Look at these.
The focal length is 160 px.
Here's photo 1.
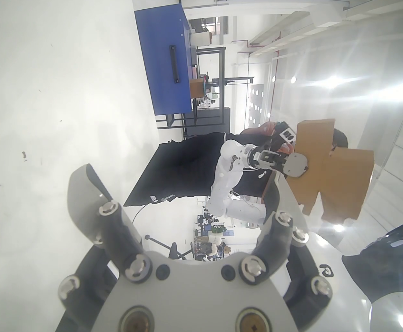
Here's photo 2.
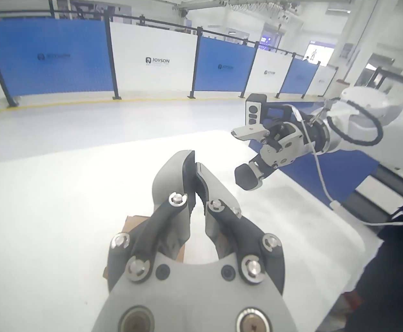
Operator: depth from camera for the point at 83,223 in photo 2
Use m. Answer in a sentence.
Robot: The z-distance from the camera to the point at 83,223 in photo 2 is 0.28 m.
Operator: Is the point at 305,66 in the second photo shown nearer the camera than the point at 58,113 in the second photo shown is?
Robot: no
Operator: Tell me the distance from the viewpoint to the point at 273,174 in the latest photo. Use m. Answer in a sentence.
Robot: Measured from the camera, the point at 273,174 in the latest photo is 0.50 m away.
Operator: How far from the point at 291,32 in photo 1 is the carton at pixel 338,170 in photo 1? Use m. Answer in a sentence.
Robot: The point at 291,32 in photo 1 lies at a distance from the carton at pixel 338,170 in photo 1 of about 7.30 m.
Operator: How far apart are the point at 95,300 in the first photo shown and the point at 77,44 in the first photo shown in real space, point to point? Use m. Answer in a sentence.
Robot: The real-world distance between the point at 95,300 in the first photo shown and the point at 77,44 in the first photo shown is approximately 0.38 m.
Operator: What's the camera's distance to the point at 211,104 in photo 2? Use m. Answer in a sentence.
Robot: The distance between the lens and the point at 211,104 in photo 2 is 3.16 m.
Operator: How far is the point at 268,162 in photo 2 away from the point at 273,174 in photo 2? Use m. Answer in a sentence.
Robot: Taking depth into account, the point at 268,162 in photo 2 and the point at 273,174 in photo 2 are 0.25 m apart.
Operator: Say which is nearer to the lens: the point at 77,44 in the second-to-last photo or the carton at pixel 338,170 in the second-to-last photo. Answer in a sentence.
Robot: Looking at the point at 77,44 in the second-to-last photo and the carton at pixel 338,170 in the second-to-last photo, the camera sits closer to the point at 77,44 in the second-to-last photo.
